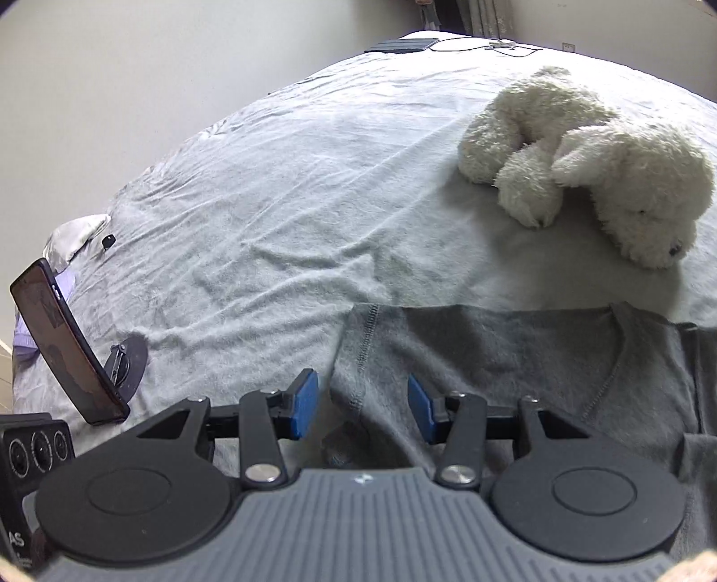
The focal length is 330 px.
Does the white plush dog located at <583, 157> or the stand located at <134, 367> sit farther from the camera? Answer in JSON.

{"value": "stand"}

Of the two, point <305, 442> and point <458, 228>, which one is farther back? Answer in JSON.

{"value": "point <458, 228>"}

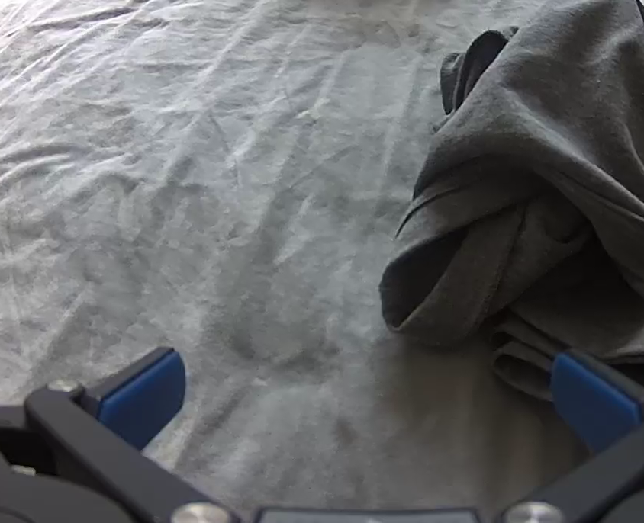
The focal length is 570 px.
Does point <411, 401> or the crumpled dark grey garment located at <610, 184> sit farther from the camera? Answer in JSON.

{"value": "point <411, 401>"}

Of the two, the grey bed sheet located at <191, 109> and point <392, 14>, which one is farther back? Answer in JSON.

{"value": "point <392, 14>"}

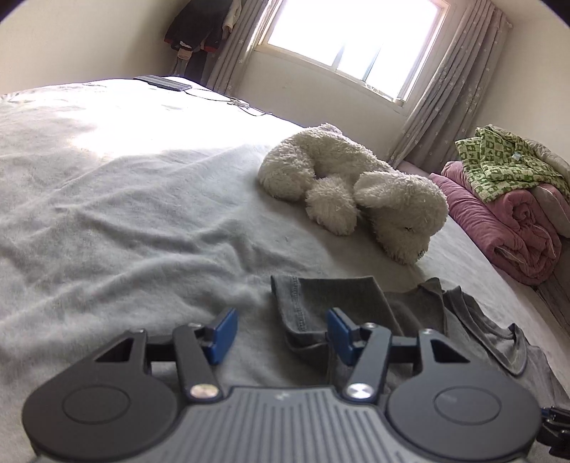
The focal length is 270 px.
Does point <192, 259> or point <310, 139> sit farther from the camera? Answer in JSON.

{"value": "point <310, 139>"}

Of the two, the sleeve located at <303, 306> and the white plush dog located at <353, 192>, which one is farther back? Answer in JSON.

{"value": "white plush dog"}

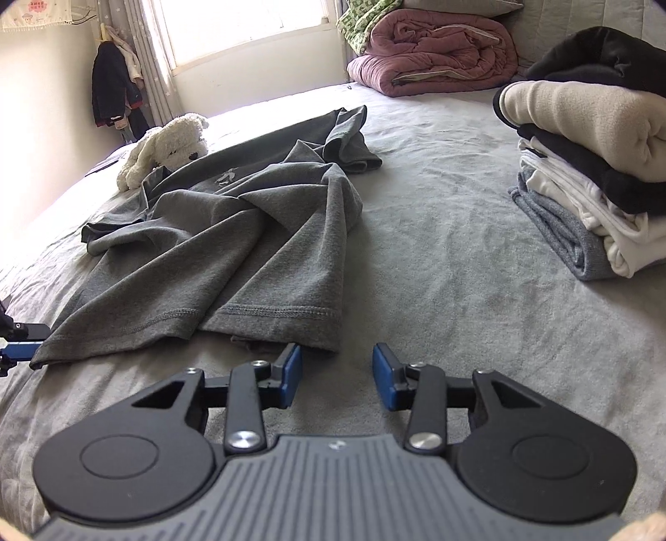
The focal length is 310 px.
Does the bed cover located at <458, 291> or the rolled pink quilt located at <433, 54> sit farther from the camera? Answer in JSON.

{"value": "rolled pink quilt"}

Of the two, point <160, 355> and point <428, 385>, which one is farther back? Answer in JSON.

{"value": "point <160, 355>"}

